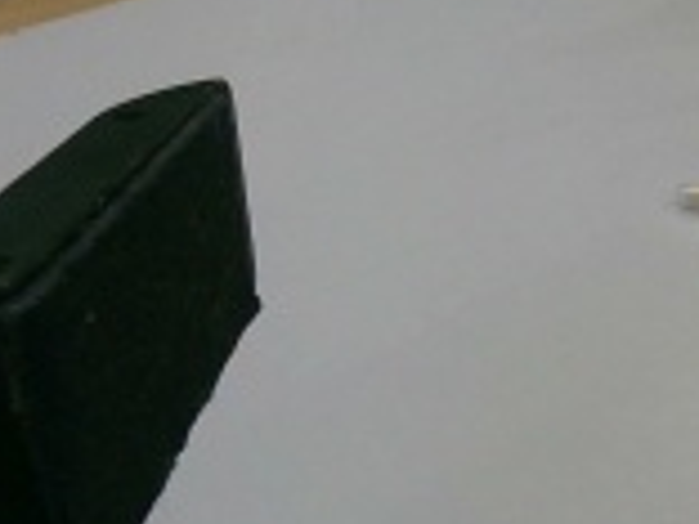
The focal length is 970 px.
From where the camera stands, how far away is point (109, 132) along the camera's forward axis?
0.312 feet

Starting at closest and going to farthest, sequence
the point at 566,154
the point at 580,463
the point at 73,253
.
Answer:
the point at 73,253 → the point at 580,463 → the point at 566,154

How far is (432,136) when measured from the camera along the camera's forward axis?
1.161 feet

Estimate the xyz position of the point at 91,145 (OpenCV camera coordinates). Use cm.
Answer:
(-2.2, -1.1, 9.3)

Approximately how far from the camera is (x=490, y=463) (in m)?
0.240

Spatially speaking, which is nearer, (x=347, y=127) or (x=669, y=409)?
(x=669, y=409)

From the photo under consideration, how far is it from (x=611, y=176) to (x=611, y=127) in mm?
30

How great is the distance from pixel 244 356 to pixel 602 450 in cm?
10.4

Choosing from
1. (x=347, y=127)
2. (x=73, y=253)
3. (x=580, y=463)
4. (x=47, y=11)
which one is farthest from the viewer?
(x=47, y=11)

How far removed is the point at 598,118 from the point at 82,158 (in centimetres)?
28.2

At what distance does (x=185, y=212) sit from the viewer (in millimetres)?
93

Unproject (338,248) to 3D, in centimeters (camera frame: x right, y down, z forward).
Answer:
(-0.2, -0.5, 31.5)

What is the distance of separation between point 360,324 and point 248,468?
5.3 cm

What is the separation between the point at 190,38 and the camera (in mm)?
445

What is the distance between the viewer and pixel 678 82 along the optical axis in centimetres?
35.5

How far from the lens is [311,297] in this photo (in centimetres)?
29.8

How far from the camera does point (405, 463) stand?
0.806 feet

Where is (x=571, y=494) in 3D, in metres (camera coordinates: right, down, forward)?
(0.052, 0.055, 0.228)

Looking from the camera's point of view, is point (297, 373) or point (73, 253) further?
point (297, 373)

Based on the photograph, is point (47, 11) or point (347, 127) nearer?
point (347, 127)

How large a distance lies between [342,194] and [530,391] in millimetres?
111

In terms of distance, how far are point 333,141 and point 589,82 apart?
101 millimetres

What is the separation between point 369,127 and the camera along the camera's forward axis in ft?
1.201
